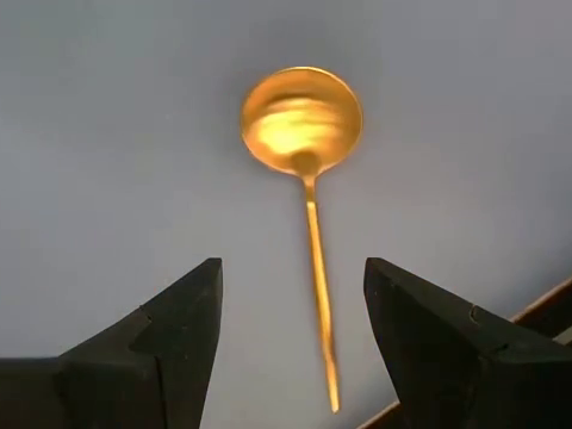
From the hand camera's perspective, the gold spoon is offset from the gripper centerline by 0.040 meters up.
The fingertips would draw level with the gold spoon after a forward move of 0.058 meters.
